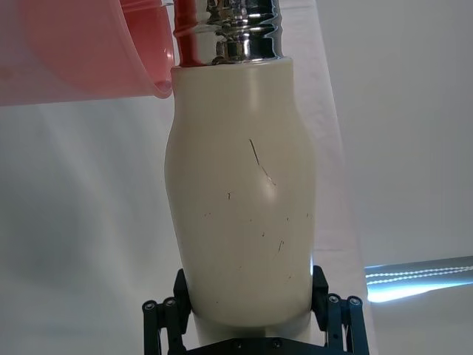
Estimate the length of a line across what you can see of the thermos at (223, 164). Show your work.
Actual span ≈ 6.0 cm
Opposite edges: (165, 164), (315, 164)
Apparent span = 315 − 165 = 150 px
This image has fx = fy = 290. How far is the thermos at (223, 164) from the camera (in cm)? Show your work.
Depth = focal length × actual span ÷ apparent span = 290 × 6.0 ÷ 150 = 11.6 cm
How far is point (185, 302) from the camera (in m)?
0.15
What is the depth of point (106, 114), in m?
0.24
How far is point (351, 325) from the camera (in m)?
0.13
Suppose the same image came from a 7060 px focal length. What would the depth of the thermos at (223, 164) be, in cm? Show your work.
Depth = focal length × actual span ÷ apparent span = 7060 × 6.0 ÷ 150 = 282.4 cm
